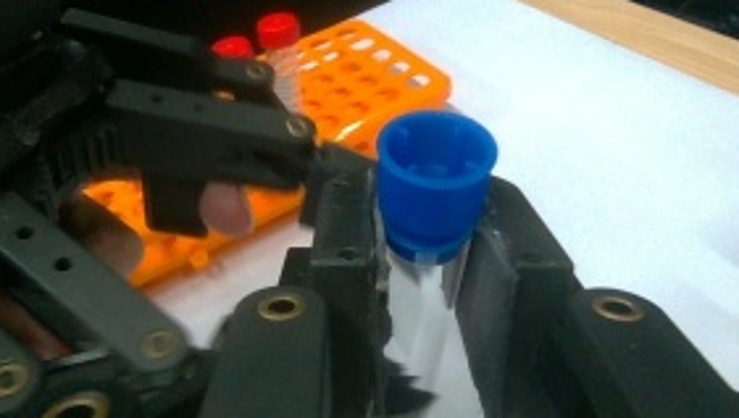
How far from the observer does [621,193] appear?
1.117 ft

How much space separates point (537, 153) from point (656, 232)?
0.090 metres

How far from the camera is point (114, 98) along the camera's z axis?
0.132 meters

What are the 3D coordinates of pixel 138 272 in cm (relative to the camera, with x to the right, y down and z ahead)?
(-12.9, 3.5, 31.7)

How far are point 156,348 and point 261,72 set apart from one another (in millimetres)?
88

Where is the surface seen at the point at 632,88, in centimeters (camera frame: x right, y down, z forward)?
(18.9, -8.7, 41.0)

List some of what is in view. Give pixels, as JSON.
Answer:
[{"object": "blue cap", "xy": [437, 180]}]

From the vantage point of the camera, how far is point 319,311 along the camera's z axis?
2.60 inches

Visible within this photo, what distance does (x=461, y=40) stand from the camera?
0.487 m

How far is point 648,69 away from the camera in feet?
1.388

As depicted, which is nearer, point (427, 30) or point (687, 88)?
point (687, 88)

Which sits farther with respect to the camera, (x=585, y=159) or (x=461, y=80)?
(x=461, y=80)

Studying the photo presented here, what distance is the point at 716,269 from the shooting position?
295 mm

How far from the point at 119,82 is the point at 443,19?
429mm

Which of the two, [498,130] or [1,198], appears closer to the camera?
[1,198]

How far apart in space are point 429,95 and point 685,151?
163 millimetres

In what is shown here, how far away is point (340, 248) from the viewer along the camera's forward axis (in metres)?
0.070

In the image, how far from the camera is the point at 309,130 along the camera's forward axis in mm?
143
